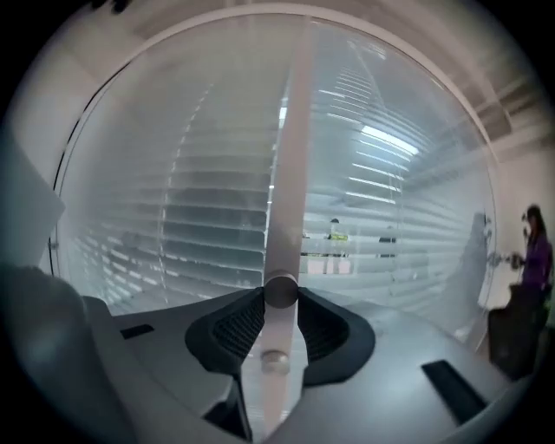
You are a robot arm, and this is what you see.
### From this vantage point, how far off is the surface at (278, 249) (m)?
~0.11 m

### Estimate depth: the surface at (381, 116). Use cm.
~16 cm

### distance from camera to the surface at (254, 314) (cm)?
~8 cm

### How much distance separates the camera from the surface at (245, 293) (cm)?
~8 cm

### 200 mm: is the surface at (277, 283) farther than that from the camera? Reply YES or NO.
NO

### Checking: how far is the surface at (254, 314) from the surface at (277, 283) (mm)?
~29 mm

